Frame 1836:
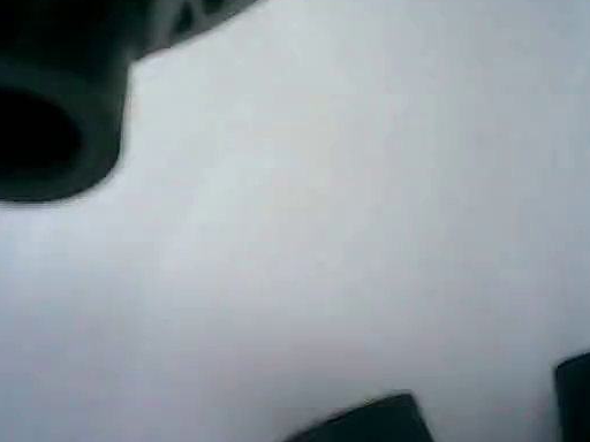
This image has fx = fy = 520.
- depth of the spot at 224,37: 156 mm.
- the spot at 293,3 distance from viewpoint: 154 mm.
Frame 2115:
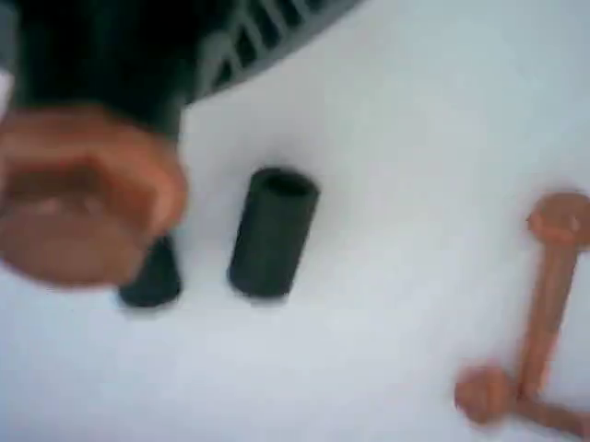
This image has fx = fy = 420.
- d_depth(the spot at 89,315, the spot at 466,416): 42 mm.
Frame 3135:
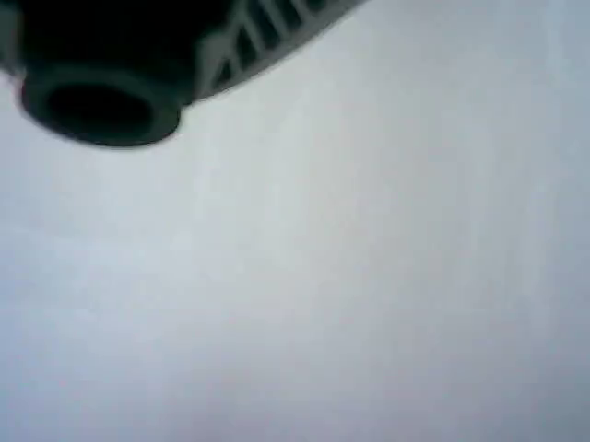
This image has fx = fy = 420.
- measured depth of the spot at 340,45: 206 mm.
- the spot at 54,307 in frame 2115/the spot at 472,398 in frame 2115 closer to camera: The spot at 472,398 in frame 2115.
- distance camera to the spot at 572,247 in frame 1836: 187 mm.
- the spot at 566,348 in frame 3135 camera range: 237 mm.
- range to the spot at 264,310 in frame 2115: 227 mm.
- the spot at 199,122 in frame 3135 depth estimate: 217 mm.
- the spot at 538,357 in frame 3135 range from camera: 239 mm.
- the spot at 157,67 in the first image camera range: 160 mm.
